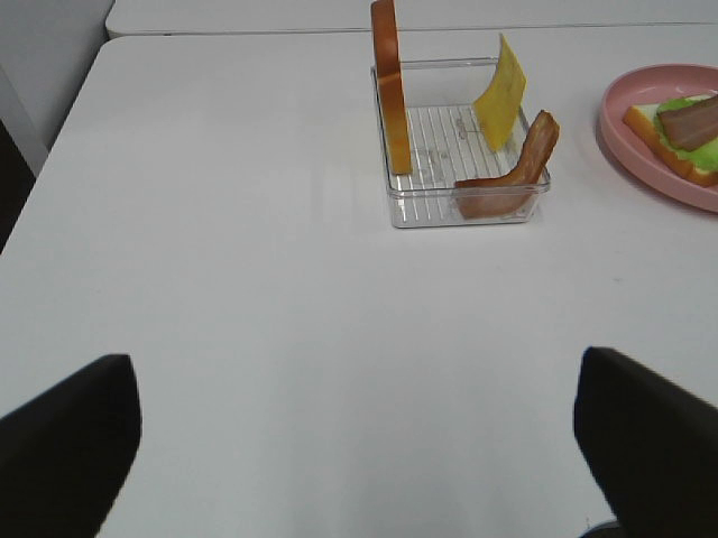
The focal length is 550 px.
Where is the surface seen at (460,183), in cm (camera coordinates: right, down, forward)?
(9.5, -5.6, 50.7)

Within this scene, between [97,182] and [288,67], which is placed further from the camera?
[288,67]

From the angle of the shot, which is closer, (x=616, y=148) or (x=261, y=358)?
(x=261, y=358)

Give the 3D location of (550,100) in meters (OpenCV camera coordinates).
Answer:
(0.210, -0.156, 0.604)

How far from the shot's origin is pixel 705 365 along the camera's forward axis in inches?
15.60

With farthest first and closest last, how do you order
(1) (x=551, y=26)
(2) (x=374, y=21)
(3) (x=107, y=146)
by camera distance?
(1) (x=551, y=26) → (3) (x=107, y=146) → (2) (x=374, y=21)

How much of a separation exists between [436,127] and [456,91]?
4.8 centimetres

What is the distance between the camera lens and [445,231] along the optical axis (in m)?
0.482

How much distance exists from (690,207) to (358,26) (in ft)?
1.430

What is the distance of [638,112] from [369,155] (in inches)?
10.59

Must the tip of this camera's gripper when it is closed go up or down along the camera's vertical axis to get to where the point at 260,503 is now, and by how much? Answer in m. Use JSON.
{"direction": "down", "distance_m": 0.125}

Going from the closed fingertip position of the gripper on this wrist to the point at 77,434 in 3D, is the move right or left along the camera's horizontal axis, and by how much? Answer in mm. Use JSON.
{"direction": "left", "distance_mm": 48}

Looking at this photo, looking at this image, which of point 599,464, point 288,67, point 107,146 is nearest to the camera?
point 599,464

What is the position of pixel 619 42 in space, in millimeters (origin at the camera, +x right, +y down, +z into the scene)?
(319, -246, 678)

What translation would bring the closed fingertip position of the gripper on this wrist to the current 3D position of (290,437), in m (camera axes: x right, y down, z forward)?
(-0.043, 0.095, 0.242)

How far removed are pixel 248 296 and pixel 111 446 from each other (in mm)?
331

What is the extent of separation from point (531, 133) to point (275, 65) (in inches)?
12.57

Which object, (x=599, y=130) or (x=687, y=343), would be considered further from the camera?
(x=599, y=130)

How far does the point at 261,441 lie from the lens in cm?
36.2

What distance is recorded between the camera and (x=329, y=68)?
2.116 ft

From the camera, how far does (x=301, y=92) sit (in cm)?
61.6

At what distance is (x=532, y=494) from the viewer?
33.9cm

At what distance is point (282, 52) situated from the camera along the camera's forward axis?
2.194 ft

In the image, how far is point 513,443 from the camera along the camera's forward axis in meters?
0.360

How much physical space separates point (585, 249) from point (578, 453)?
0.585 ft

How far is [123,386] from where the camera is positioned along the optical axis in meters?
0.112

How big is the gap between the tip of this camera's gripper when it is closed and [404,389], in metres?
0.275
